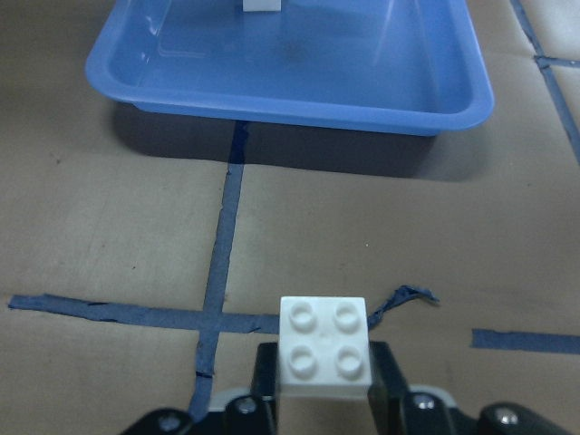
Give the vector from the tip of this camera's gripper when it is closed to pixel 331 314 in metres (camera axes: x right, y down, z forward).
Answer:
(0.003, -0.022, -0.005)

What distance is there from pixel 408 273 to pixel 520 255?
0.07 metres

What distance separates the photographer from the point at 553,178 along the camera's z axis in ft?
0.93

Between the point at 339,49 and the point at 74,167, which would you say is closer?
the point at 74,167

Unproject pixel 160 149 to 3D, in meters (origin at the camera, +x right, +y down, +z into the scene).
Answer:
(-0.085, -0.044, 0.274)

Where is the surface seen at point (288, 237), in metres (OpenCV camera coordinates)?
(-0.002, 0.012, 0.245)

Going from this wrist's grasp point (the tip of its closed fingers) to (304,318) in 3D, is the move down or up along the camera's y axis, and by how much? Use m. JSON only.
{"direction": "up", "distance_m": 0.021}

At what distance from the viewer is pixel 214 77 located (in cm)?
31.4

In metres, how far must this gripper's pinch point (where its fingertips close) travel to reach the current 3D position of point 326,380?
0.02

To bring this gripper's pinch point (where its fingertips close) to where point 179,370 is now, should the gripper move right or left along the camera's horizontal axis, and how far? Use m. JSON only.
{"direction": "left", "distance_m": 0.065}

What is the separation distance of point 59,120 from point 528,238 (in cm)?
31.2

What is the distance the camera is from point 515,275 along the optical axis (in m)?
0.24

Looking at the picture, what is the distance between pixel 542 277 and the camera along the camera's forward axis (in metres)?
0.24

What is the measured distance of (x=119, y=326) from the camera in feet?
0.69

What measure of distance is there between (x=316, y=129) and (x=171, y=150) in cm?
9.9

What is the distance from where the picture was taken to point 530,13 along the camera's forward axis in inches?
15.54

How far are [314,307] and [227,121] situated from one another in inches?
6.96

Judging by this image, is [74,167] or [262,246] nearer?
[262,246]

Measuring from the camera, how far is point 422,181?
0.27m

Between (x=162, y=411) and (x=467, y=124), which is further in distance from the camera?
(x=467, y=124)

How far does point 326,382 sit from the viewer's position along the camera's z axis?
14.3 cm

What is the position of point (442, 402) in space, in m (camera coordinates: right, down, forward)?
(0.041, 0.050, 0.114)

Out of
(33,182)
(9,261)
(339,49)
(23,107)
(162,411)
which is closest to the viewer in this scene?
(162,411)

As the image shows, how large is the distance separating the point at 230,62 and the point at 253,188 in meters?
0.12

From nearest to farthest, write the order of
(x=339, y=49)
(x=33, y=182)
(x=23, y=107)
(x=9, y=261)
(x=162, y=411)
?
(x=162, y=411), (x=9, y=261), (x=33, y=182), (x=23, y=107), (x=339, y=49)

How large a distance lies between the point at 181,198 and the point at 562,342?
226 mm

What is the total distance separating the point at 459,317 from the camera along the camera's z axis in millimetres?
225
